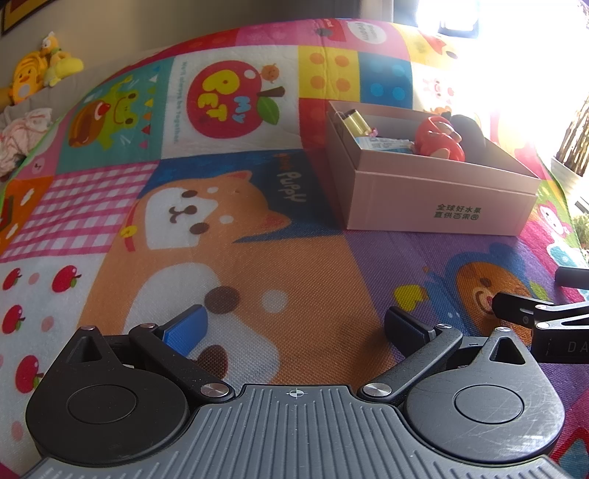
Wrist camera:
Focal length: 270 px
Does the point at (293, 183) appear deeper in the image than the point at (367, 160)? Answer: yes
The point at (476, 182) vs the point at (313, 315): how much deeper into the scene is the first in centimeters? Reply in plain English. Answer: Something like 3.0 cm.
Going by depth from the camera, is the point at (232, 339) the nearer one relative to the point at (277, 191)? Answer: yes
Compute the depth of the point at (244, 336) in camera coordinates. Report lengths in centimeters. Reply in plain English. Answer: It's 14.6 cm away.
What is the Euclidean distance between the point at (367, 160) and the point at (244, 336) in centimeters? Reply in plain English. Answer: Best guess: 13.9 cm.
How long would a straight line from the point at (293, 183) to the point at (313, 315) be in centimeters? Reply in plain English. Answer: Best guess: 16.4 cm.
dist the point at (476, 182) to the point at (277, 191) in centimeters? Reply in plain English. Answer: Roughly 18.7 cm.
